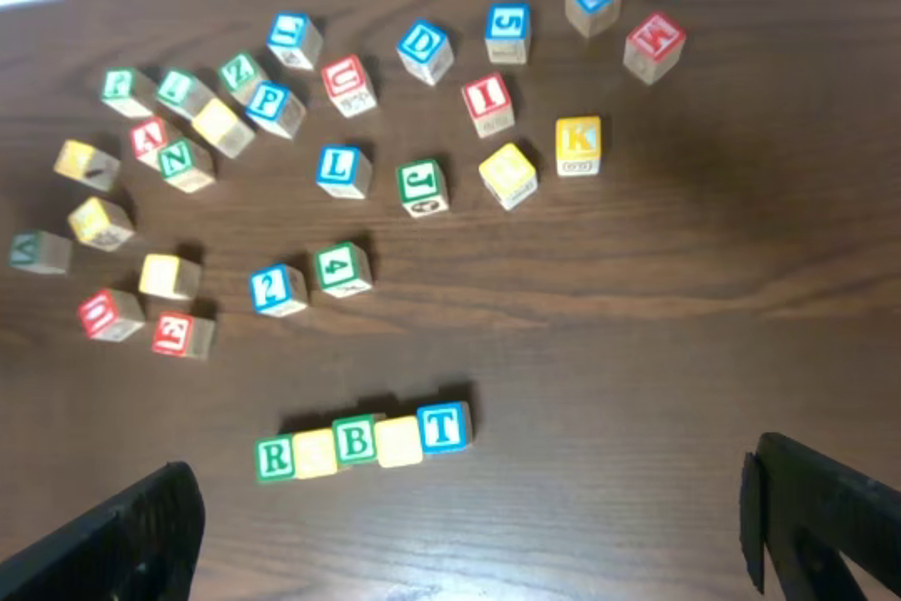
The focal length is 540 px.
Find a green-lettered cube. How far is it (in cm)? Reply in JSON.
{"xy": [344, 277], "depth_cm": 39.0}
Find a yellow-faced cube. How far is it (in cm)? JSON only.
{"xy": [508, 172], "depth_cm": 38.1}
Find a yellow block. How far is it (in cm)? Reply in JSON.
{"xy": [396, 433], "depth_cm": 36.4}
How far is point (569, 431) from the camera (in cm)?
37.2
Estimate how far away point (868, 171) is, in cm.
36.3
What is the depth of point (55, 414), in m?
0.453
